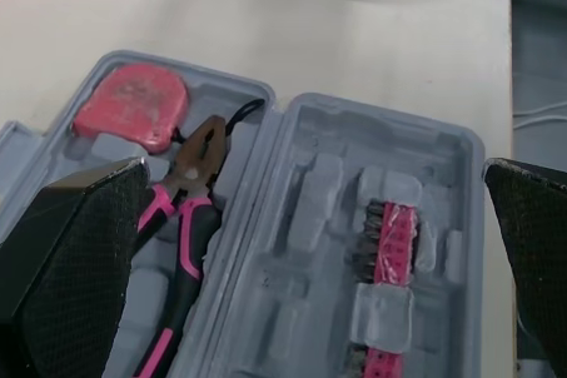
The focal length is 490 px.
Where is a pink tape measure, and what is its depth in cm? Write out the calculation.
Position in the image: (129, 100)
Endpoints: (92, 93), (183, 116)
Size in the image = √((183 - 92)² + (116 - 93)²) = 94 px
Physical size ≈ 6.0 cm
Distance = focal length · physical size / size in the image = 490 · 6.0 / 94 = 31.3 cm
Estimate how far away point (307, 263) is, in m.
0.258
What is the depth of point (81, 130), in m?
0.292
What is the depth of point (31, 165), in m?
0.278
